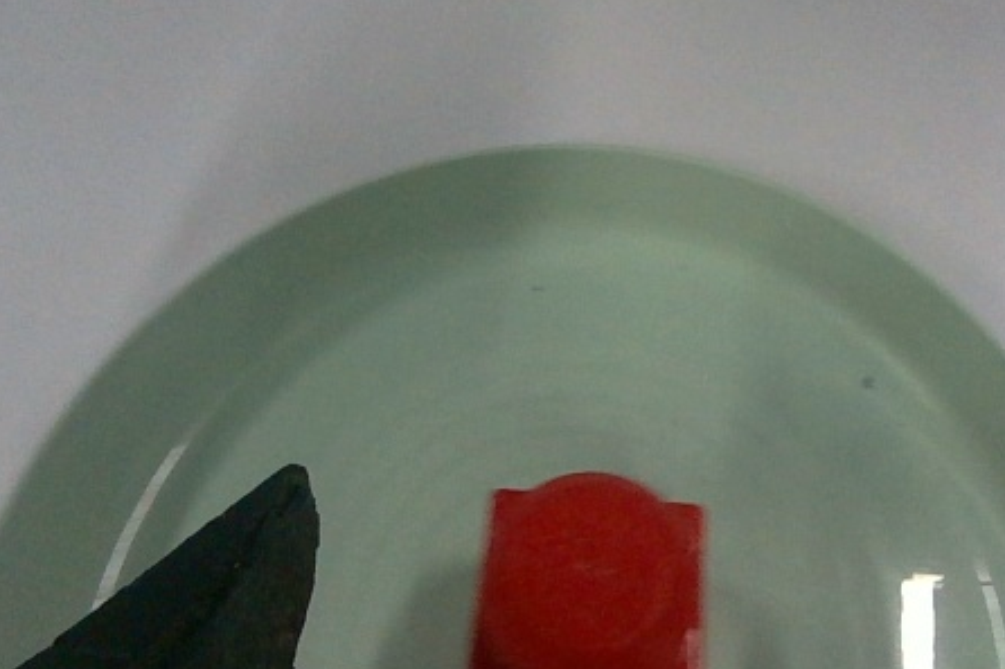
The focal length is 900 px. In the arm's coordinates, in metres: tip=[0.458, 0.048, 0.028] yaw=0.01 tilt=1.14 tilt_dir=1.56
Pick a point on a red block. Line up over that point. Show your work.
Red block: at (584, 611)
Spot straight below the gripper: (686, 508)
Gap right in the picture ≈ -0.011 m
Gap up in the picture ≈ -0.013 m
Picture right, in the arm's axes = (cos(yaw), sin(yaw)) = (cos(0.01), sin(0.01)) = (1.000, 0.010)
Picture up, in the arm's axes = (-sin(yaw), cos(yaw)) = (-0.010, 1.000)
Move = gap right × picture right + gap up × picture up = -0.011 × (1.000, 0.010) + (-0.013) × (-0.010, 1.000) = (-0.011, -0.013) m
Goal = tip + move = (0.458, 0.048) + (-0.011, -0.013) = (0.447, 0.035) m
Distance to move = √((-0.011)² + (-0.013)²) = 0.017 m
Lined up before the move (within 0.02 m)? 0.017 < 0.02, so yes
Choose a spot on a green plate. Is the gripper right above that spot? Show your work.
Green plate: at (325, 366)
Spot straight below the gripper: (686, 508)
Gap right in the picture ≈ -0.063 m
Gap up in the picture ≈ 0.046 m
Picture right, in the arm's axes = (cos(yaw), sin(yaw)) = (cos(0.01), sin(0.01)) = (1.000, 0.010)
Picture up, in the arm's axes = (-sin(yaw), cos(yaw)) = (-0.010, 1.000)
Move = gap right × picture right + gap up × picture up = -0.063 × (1.000, 0.010) + 0.046 × (-0.010, 1.000) = (-0.063, 0.045) m
Goal = tip + move = (0.458, 0.048) + (-0.063, 0.045) = (0.395, 0.093) m
Distance to move = √((-0.063)² + 0.045²) = 0.077 m
Lined up (within 0.02 m)? 0.077 ≥ 0.02, so no
